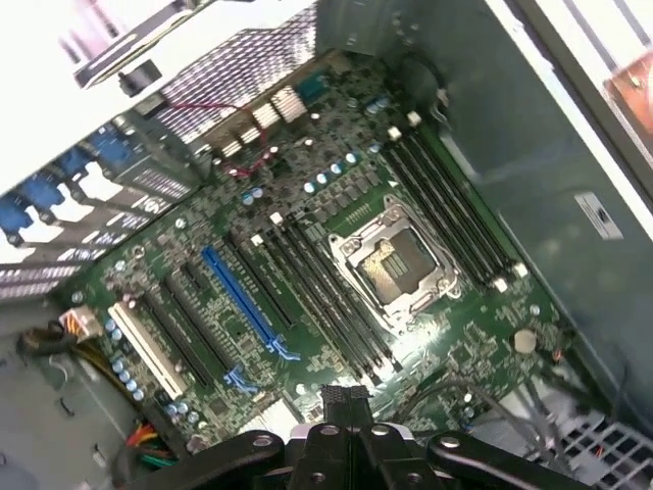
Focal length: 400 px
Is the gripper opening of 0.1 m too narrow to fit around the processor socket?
No.
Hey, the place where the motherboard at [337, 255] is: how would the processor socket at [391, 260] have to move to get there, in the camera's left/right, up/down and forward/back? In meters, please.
left by 0.045, up by 0.004, back by 0.003
